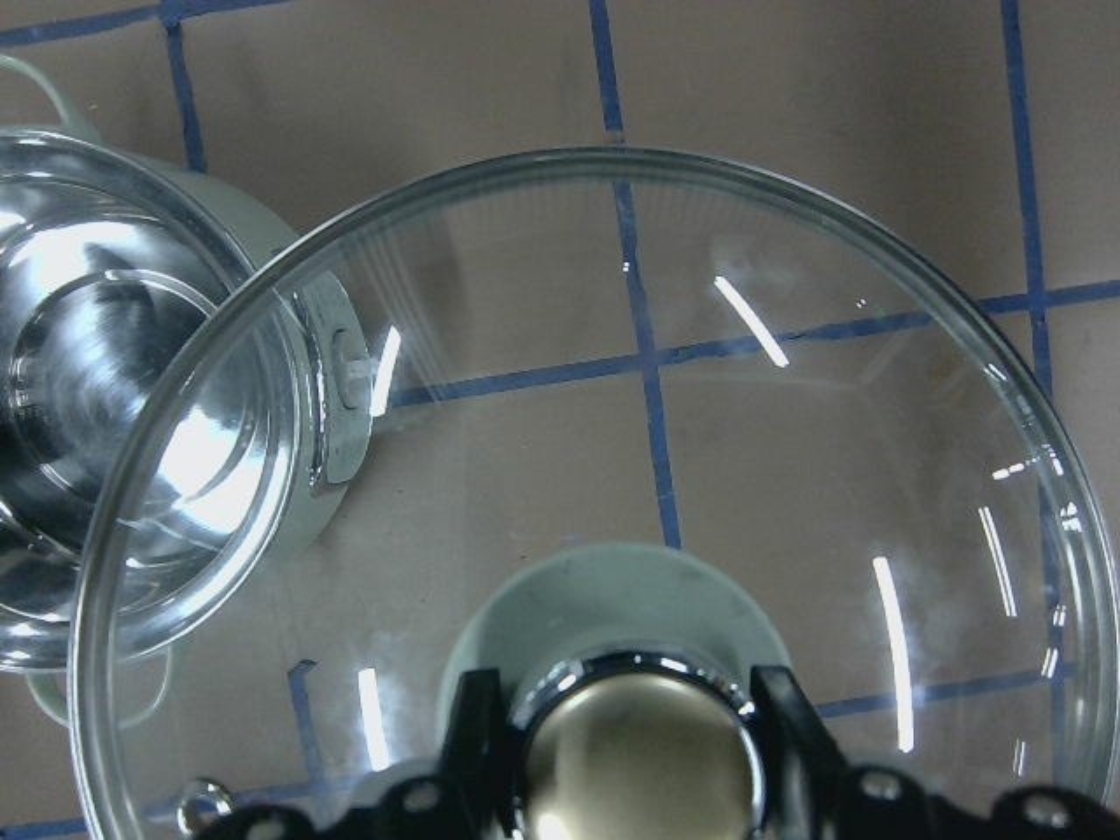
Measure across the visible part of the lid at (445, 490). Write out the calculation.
Physical size ≈ 23.8 cm
Endpoints: (101, 503), (1080, 467)
Size in the image = √((1080 − 101)² + (503 − 467)²) = 980 px
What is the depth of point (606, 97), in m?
0.464
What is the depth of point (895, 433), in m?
0.455
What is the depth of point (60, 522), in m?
0.436
